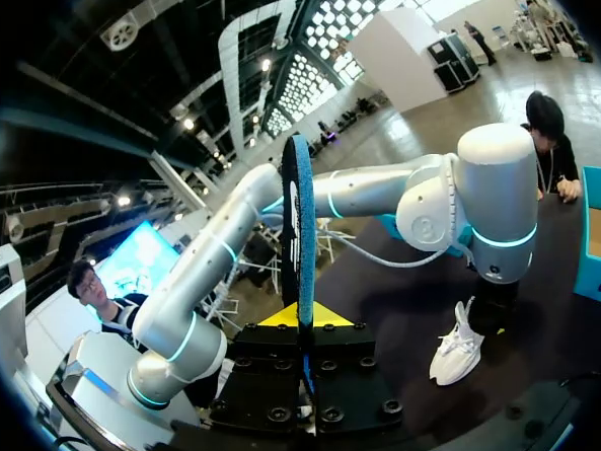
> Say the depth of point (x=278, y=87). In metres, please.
6.97 m
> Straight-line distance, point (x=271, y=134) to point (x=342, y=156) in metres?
3.05 m
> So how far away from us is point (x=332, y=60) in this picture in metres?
5.49 m
